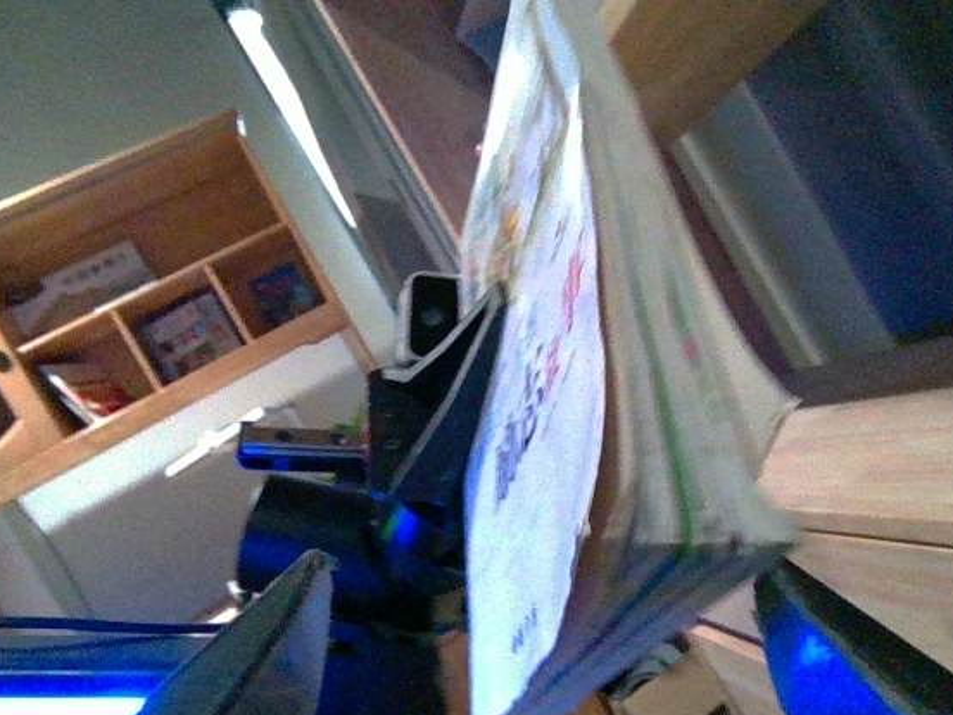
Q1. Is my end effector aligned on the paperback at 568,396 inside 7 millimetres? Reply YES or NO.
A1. NO

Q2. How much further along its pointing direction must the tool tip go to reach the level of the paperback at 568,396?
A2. Approx. 2.5 centimetres.

